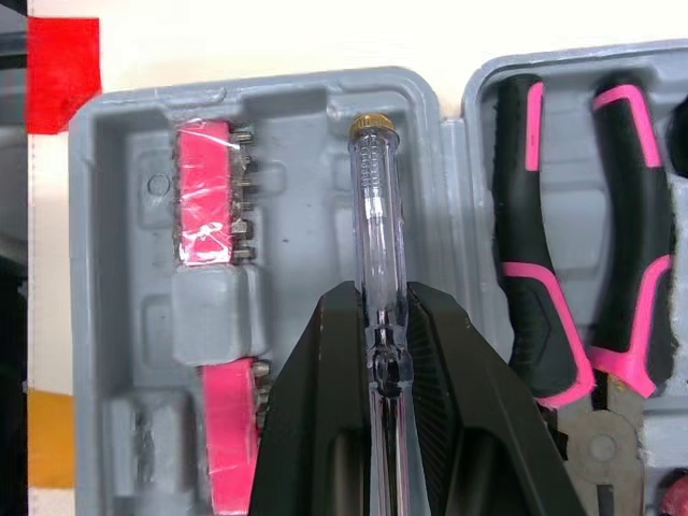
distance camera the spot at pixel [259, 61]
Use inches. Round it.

Close to 6 in.

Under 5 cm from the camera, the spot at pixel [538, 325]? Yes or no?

no

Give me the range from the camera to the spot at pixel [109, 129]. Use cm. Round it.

Somewhere near 14 cm.

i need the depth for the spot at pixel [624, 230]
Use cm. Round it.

Around 13 cm.

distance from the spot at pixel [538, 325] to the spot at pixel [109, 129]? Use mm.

Straight line: 152 mm.

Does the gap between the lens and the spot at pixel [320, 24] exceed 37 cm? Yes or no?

no

